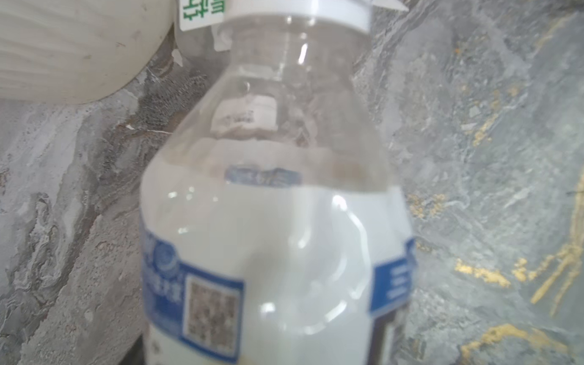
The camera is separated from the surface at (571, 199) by 15.5 cm.
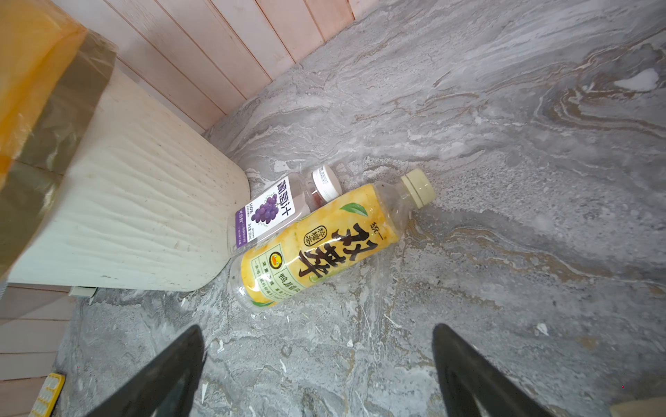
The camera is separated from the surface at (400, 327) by 20.1 cm.
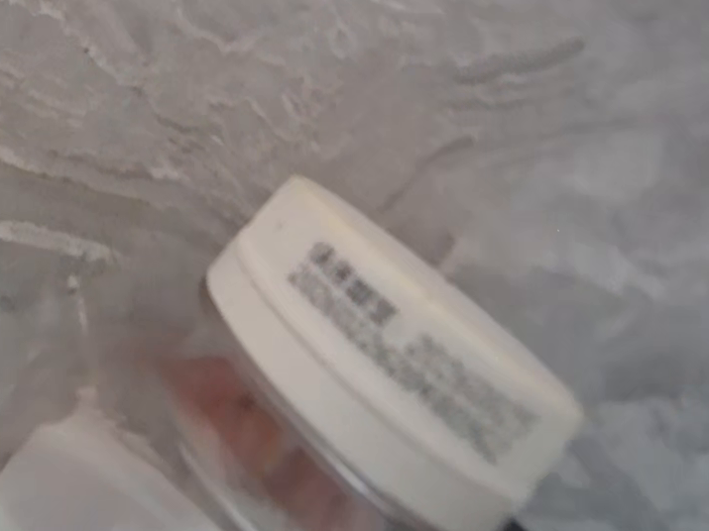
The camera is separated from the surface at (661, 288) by 11.7 cm.
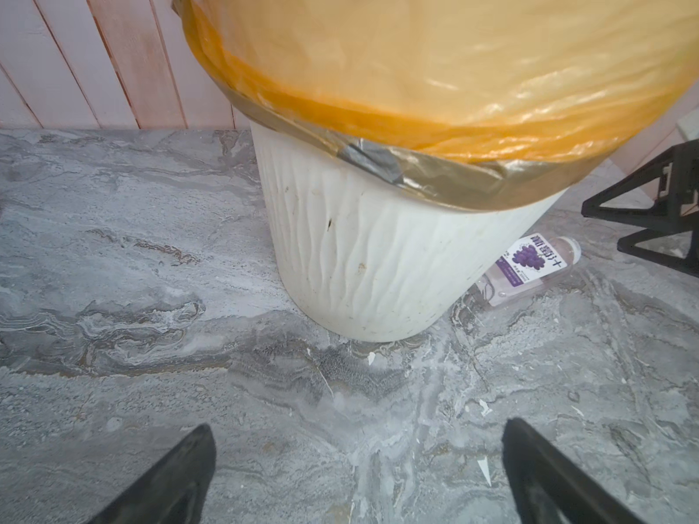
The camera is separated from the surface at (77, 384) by 24.6 cm.
